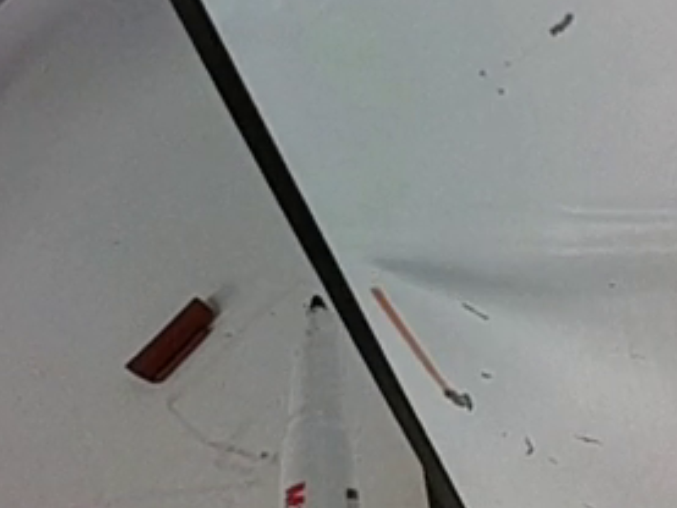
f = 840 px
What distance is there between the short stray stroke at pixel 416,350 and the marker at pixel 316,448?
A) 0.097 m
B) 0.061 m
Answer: B
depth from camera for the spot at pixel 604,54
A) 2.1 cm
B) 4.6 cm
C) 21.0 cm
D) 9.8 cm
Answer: D
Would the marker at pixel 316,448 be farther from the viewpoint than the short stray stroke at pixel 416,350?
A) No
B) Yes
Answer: A
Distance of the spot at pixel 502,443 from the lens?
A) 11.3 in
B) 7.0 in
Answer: B
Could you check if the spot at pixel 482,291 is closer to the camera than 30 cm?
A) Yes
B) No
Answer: A
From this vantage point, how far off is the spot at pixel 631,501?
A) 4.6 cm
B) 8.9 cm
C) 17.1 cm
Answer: C
